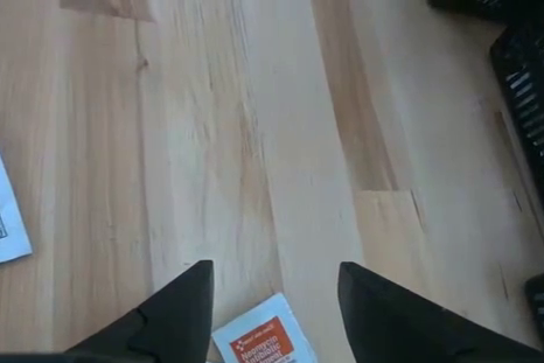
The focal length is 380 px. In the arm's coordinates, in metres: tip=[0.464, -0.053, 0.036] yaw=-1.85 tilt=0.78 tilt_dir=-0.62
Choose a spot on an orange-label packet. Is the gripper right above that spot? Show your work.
Orange-label packet: pixel (262, 343)
Spot straight below the gripper: (230, 296)
Error right in the picture ≈ 0.012 m
Error up in the picture ≈ -0.017 m
Picture right, in the arm's axes = (cos(yaw), sin(yaw)) = (cos(-1.85), sin(-1.85)) = (-0.276, -0.961)
Picture up, in the arm's axes = (-sin(yaw), cos(yaw)) = (0.961, -0.276)
Move = error right × picture right + error up × picture up = 0.012 × (-0.276, -0.961) + (-0.017) × (0.961, -0.276) = (-0.020, -0.007) m
Goal = tip + move = (0.464, -0.053) + (-0.020, -0.007) = (0.444, -0.060) m
Length of the move = √((-0.020)² + (-0.007)²) = 0.021 m
Lined up (within 0.02 m)? 0.021 ≥ 0.02, so no
